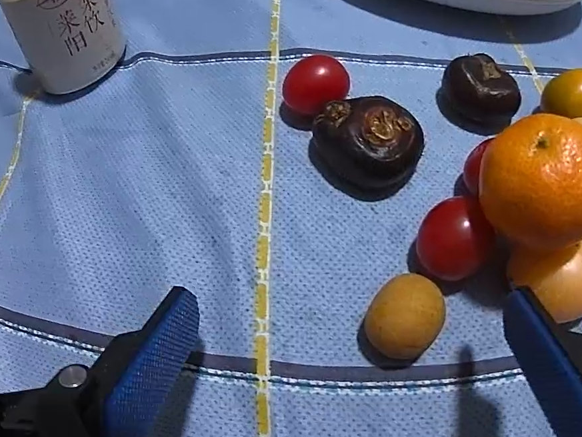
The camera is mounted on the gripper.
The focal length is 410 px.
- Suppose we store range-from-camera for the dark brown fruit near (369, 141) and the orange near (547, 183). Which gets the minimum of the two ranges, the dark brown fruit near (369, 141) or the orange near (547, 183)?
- The orange
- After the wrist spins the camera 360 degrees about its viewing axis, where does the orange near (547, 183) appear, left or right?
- Right
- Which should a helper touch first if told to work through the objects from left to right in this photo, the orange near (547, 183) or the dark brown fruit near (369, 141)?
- The dark brown fruit
